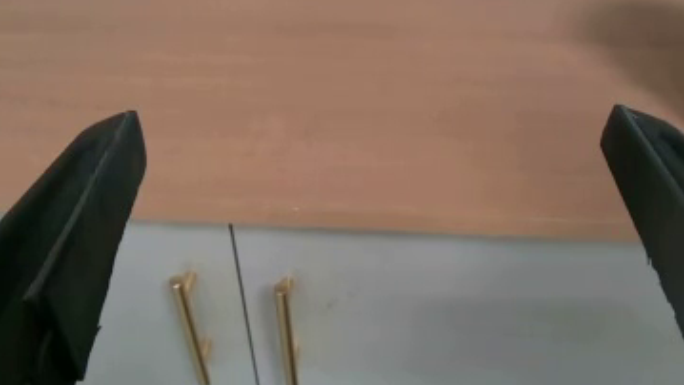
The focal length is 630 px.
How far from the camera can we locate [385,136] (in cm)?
47.7

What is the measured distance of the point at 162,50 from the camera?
1.875 ft

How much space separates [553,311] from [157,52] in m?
0.412

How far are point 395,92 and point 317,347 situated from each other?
9.32 inches

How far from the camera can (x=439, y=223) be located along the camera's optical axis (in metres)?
0.415

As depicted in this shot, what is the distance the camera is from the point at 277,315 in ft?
1.724

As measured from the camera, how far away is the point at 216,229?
439 mm

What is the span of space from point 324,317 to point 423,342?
0.301 ft

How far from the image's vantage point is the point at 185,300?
48.1 centimetres

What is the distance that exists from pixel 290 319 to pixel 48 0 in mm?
435

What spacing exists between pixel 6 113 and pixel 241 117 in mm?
192

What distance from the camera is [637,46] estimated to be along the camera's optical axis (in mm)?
582

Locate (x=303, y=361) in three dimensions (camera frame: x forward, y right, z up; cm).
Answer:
(58.6, -3.5, -15.6)

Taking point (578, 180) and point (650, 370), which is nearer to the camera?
point (578, 180)

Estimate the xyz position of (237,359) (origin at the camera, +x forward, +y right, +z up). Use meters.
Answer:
(0.590, -0.098, -0.155)

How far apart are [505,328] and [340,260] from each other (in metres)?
0.164

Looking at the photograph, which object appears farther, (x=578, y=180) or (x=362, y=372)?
(x=362, y=372)

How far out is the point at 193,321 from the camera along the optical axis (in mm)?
507

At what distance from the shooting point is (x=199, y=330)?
0.551 m

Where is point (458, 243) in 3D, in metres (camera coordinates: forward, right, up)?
(0.433, 0.080, -0.034)
